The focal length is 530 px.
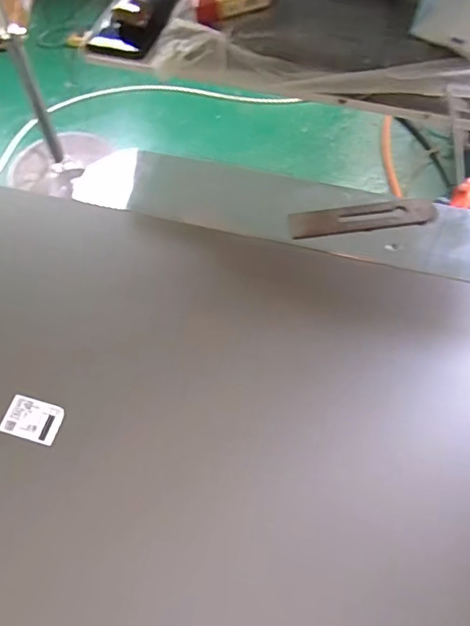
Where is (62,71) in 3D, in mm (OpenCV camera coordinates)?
(-720, -1004, 2184)

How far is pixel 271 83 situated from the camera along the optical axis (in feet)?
1.88

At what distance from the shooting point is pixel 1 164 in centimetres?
201.0

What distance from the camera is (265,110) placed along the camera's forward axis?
2.06 meters

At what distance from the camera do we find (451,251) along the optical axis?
2.100 feet

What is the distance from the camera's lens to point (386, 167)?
2.00 m

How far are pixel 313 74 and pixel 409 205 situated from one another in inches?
8.21

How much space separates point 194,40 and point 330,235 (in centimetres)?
27.1

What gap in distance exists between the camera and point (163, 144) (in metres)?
2.00

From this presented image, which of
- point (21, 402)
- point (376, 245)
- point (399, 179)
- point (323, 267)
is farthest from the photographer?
point (399, 179)

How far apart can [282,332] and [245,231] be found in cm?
16.1

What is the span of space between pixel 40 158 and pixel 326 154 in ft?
3.55

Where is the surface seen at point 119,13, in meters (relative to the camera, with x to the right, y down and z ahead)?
(-0.144, -0.373, 0.656)

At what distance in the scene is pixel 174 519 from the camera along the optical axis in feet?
2.80

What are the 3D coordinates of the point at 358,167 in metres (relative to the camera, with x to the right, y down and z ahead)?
(0.462, -0.548, 2.010)

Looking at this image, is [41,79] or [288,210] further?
[41,79]

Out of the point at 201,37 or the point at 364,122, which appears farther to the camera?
the point at 364,122

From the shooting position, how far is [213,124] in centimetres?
203.2

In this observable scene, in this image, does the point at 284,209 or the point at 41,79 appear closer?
the point at 284,209

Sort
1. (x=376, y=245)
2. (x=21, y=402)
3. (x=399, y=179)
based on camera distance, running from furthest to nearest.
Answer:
(x=399, y=179) > (x=376, y=245) > (x=21, y=402)

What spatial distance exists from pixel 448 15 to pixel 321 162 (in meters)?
1.48

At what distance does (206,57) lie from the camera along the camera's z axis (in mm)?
589

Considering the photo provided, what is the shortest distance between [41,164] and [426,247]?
173.2 cm
